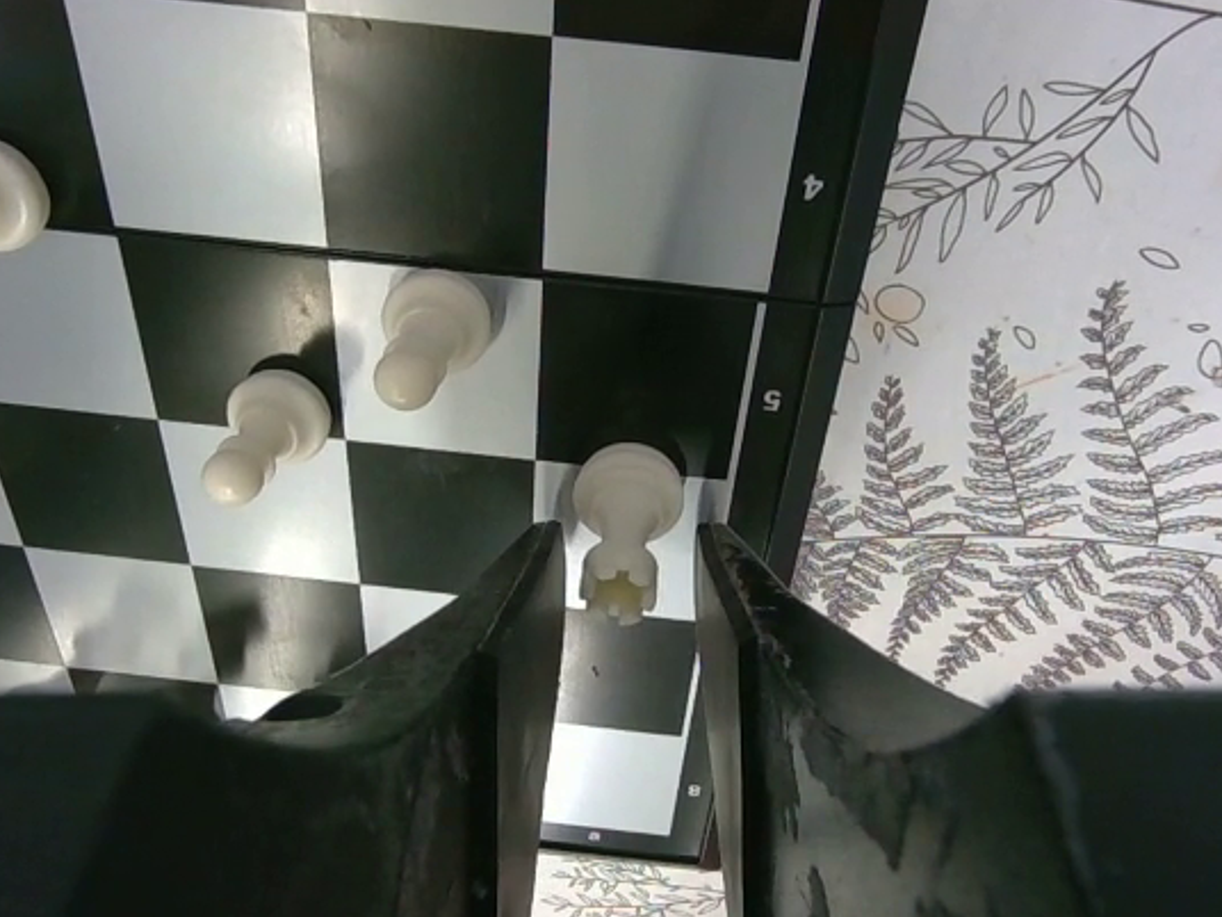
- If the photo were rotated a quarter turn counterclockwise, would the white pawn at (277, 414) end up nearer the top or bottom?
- Bottom.
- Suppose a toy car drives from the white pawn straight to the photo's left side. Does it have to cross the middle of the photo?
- No.
